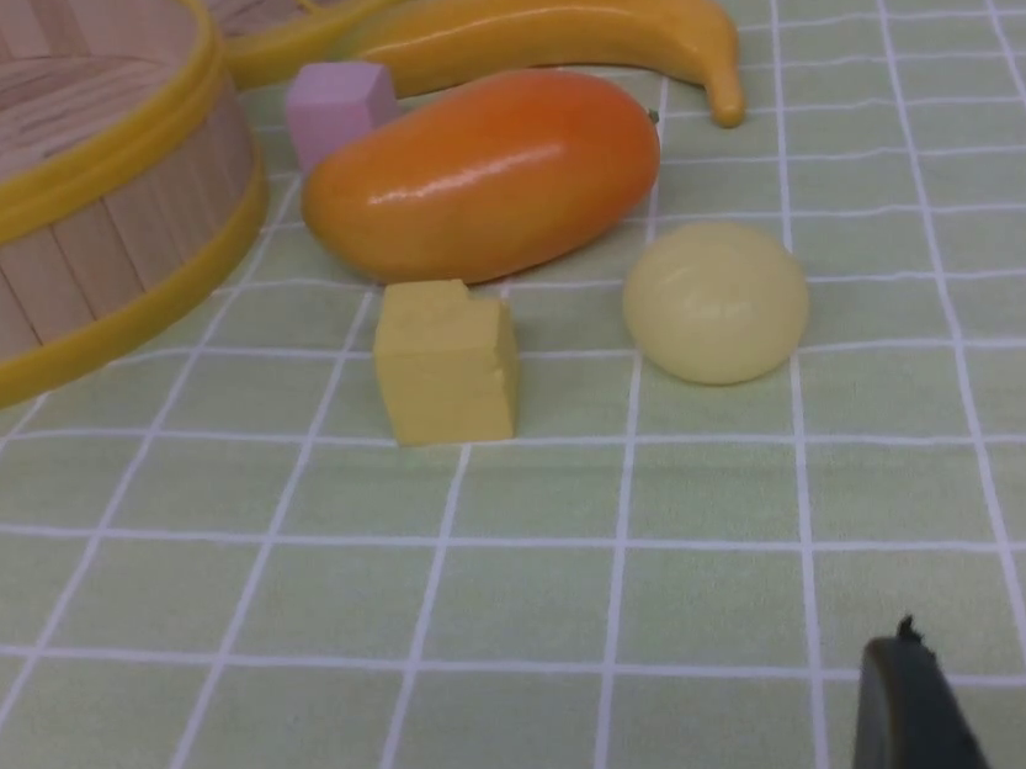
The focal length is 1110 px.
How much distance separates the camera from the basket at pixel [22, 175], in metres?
0.335 metres
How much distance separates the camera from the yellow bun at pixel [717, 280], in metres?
0.322 metres
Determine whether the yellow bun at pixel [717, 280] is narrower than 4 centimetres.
no
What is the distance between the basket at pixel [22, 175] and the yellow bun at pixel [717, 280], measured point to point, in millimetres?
209 millimetres
